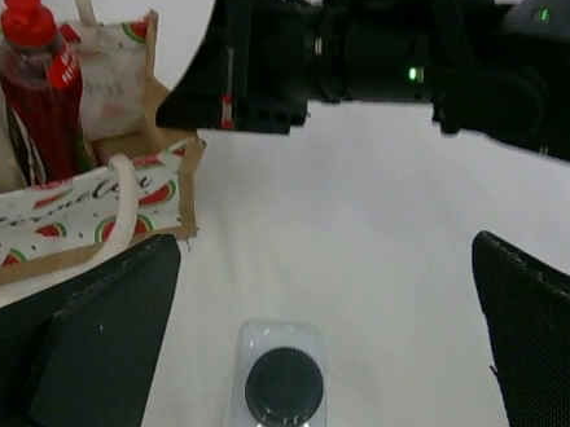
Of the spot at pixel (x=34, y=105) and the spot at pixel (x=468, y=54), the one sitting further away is the spot at pixel (x=34, y=105).
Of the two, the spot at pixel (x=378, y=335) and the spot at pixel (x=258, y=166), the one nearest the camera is the spot at pixel (x=378, y=335).
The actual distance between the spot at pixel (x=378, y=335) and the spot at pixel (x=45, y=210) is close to 28 cm.
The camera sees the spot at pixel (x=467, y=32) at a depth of 22 cm.
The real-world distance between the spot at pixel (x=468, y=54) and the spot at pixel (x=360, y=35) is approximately 6 cm.
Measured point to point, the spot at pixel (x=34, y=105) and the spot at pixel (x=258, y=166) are 23 cm apart.
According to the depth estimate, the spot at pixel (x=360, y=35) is 26 cm from the camera.
